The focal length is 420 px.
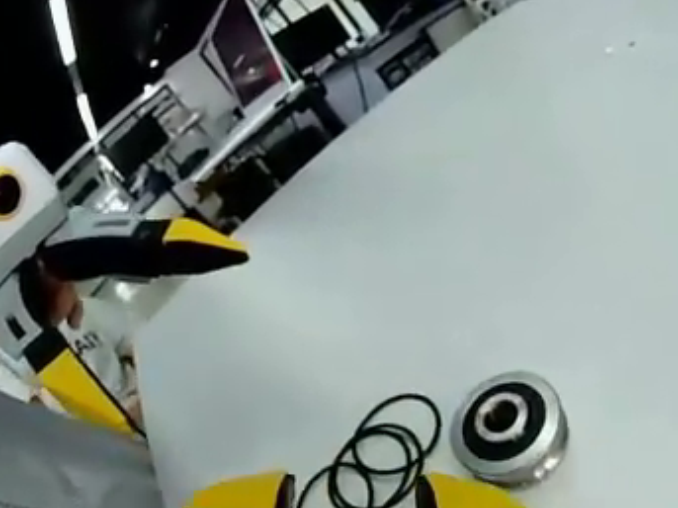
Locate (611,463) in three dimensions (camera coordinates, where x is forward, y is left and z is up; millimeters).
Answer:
(105, -91, -70)

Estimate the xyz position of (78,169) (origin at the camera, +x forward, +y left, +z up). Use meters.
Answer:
(3.476, 2.564, 0.847)

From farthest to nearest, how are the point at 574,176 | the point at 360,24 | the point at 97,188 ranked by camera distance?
the point at 97,188 > the point at 360,24 > the point at 574,176

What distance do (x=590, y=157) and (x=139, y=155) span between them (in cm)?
294.4

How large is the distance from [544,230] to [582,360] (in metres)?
0.092

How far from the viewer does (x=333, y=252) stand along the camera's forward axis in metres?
0.356

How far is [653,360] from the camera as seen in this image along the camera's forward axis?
12.0 cm

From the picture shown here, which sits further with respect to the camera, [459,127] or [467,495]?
[459,127]

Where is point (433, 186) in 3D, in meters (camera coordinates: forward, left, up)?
(0.334, -0.077, 0.055)

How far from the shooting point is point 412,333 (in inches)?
8.70

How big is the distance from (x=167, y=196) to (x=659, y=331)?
3335 mm

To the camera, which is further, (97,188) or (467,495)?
(97,188)

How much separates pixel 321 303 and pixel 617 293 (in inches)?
7.98

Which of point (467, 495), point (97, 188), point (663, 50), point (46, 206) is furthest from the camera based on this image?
point (97, 188)

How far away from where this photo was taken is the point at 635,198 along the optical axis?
7.17 inches

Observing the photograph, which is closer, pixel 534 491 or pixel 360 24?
pixel 534 491

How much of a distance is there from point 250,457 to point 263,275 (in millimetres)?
216

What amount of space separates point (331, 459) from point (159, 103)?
407.8cm

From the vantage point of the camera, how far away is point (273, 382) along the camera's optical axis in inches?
10.40

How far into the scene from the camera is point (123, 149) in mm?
2606

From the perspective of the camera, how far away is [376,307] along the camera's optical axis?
25.9 centimetres

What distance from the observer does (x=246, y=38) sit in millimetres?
674

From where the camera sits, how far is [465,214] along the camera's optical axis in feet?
0.902
